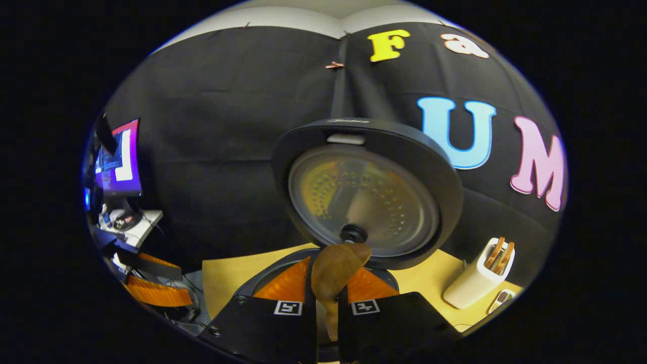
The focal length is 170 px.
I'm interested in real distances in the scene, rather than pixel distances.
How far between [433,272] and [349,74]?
1025 mm

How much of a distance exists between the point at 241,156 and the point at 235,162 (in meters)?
0.051

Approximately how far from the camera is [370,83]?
58.6 centimetres

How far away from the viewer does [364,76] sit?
1.913 ft

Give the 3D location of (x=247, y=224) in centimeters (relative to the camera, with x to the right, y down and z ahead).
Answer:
(-51.0, 29.3, 96.2)

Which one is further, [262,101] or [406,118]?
[262,101]

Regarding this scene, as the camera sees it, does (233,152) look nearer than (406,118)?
No

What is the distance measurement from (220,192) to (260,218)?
1.117 feet

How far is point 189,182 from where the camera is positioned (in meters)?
0.662

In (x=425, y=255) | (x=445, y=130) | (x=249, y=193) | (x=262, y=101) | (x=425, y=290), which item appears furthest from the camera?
(x=249, y=193)

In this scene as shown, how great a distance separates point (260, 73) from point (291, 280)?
1.069 m

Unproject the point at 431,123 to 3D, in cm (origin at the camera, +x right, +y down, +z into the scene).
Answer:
(41.4, -27.4, 48.8)

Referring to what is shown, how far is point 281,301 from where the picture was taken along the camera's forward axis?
62mm

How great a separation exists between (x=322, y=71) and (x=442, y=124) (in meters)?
0.693

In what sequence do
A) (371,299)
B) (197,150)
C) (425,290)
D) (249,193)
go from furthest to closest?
(249,193) → (197,150) → (425,290) → (371,299)

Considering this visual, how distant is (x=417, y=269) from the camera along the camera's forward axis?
0.378m

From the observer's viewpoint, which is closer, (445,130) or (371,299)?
(371,299)

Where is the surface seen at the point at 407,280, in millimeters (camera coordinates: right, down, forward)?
(235, 307, 342)

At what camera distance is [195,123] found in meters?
0.586

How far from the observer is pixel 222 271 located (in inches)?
14.58

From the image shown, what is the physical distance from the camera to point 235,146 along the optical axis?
78.9 centimetres

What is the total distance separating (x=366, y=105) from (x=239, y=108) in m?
0.670

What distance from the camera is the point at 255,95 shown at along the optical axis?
728 mm
